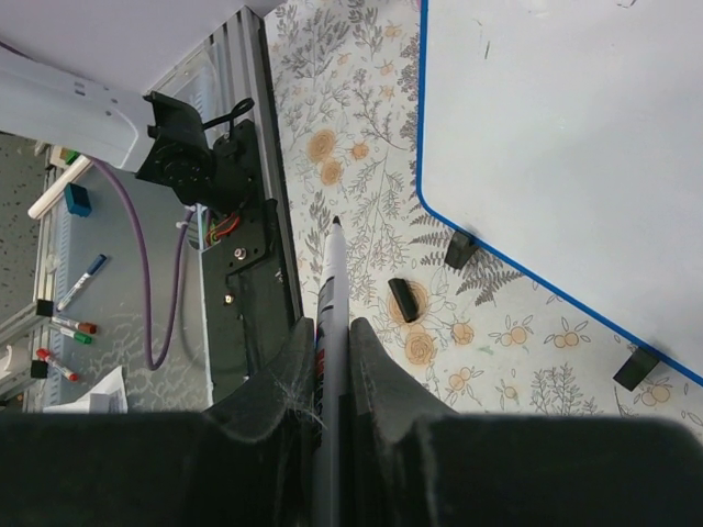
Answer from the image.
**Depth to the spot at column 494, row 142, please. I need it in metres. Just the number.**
0.310

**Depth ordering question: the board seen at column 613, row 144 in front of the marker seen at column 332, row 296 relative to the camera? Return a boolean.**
false

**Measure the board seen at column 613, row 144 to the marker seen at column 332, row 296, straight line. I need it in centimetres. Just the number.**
18.8

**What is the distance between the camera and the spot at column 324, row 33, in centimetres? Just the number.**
57.7

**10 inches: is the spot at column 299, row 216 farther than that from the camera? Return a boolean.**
true

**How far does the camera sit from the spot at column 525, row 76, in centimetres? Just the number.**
26.7

